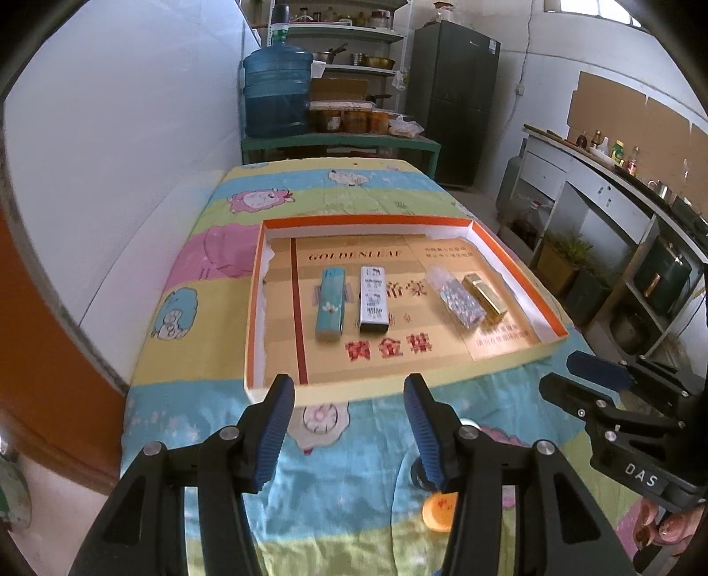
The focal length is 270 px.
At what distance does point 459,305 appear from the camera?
0.828 ft

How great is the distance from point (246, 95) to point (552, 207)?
154.1 cm

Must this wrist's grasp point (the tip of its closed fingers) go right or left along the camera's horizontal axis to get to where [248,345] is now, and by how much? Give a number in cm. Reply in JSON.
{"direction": "left", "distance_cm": 7.2}

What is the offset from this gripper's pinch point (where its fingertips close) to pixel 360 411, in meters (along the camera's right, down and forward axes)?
(0.008, 0.039, 0.058)

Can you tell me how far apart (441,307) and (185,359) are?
0.818 feet

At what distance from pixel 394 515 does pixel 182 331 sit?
235 millimetres

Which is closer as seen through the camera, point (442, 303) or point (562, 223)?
point (442, 303)

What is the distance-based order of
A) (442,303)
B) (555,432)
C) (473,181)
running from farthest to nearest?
(473,181), (442,303), (555,432)

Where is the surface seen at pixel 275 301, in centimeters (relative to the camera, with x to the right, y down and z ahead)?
(-7.2, -0.9, 25.6)

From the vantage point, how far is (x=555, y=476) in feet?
0.161

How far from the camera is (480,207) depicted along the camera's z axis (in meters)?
1.852

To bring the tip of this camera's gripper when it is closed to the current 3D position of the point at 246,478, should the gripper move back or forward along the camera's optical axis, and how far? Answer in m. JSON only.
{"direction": "back", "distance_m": 0.070}

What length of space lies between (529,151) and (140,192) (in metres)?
1.637

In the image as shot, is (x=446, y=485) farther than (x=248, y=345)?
No

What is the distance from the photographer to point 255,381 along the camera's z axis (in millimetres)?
185

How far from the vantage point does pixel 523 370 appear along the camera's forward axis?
0.716 ft

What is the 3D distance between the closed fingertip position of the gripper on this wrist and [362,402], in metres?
0.072

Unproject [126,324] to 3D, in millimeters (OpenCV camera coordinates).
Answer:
(-206, 13, 188)

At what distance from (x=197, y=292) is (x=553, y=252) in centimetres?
145.7

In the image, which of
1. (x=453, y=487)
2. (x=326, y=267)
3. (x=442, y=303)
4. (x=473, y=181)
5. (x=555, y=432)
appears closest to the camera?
(x=453, y=487)

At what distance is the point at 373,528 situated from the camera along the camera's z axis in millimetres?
130

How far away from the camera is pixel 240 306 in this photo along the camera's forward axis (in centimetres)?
25.2

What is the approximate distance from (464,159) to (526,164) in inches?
36.48

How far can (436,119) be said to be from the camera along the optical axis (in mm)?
1603

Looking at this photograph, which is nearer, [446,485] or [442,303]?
[446,485]

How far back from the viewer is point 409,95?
5.358 ft

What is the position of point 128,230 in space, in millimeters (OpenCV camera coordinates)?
(-218, -79, 191)
